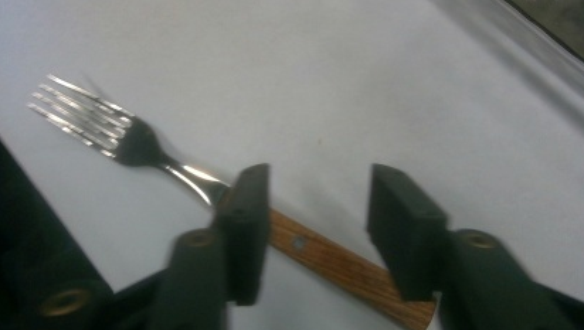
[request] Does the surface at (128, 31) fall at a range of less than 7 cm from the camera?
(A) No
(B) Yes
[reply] A
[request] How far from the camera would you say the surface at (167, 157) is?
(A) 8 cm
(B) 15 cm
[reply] B
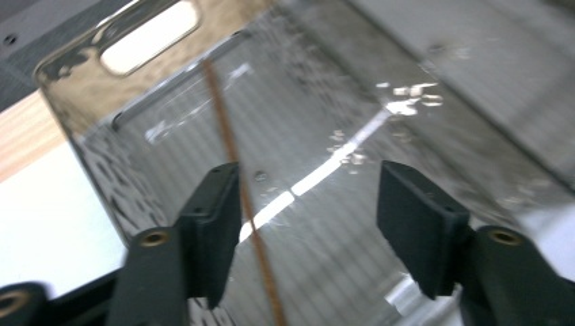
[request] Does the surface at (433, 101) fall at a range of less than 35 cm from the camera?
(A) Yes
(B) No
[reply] A
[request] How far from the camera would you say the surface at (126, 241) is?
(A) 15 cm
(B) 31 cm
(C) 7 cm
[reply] A
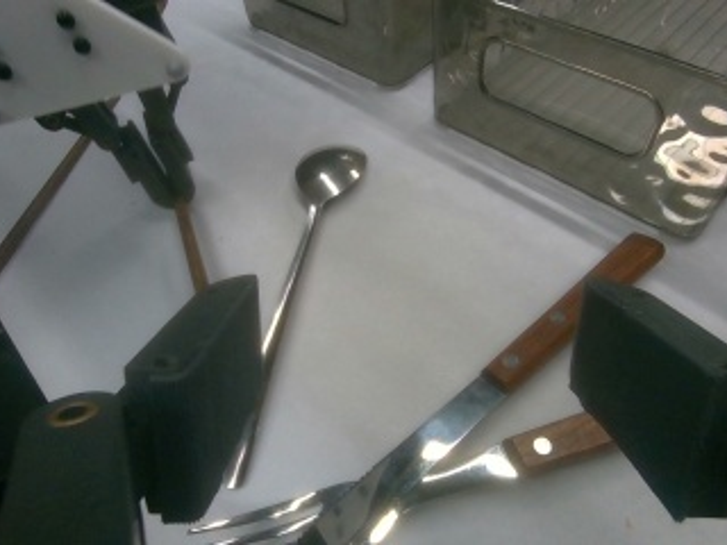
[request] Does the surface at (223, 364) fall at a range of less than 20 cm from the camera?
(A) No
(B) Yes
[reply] B
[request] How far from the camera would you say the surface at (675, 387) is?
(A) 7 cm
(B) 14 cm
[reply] A
